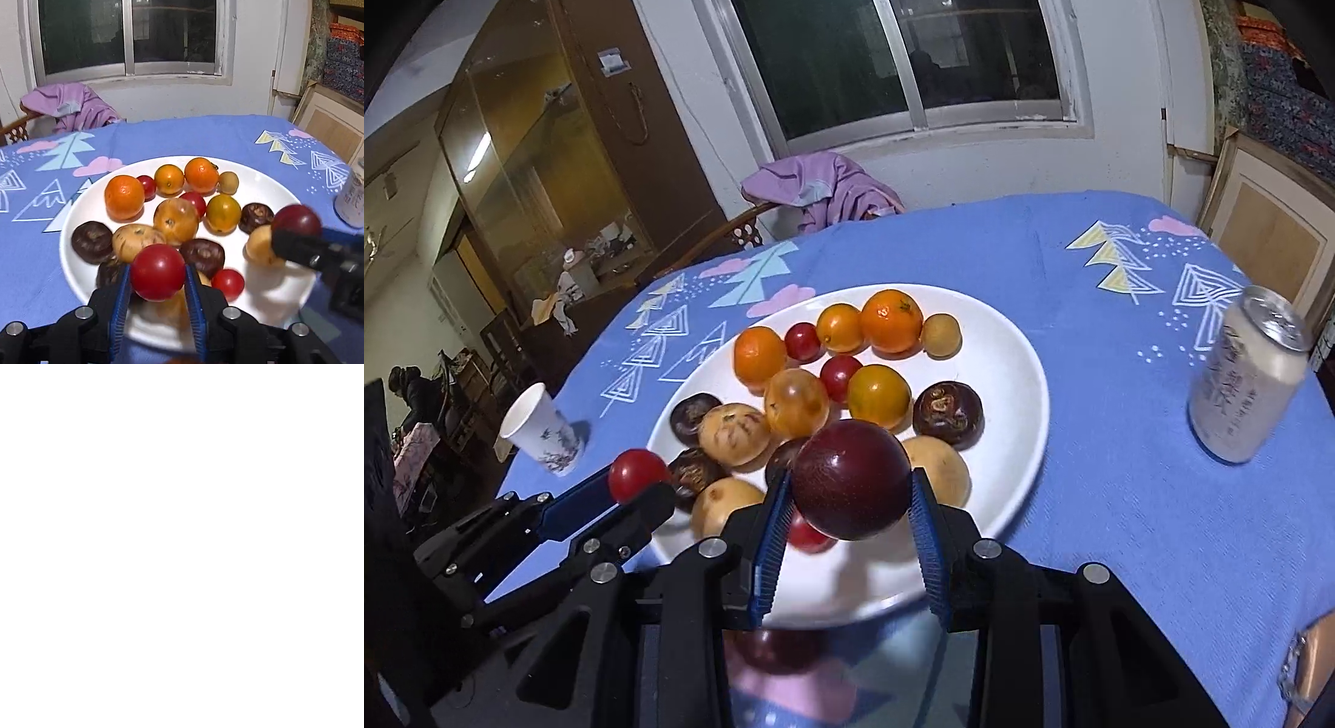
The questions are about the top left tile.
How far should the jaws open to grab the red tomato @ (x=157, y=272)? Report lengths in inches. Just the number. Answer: 1.1
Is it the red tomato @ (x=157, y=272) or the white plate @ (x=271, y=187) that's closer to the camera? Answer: red tomato
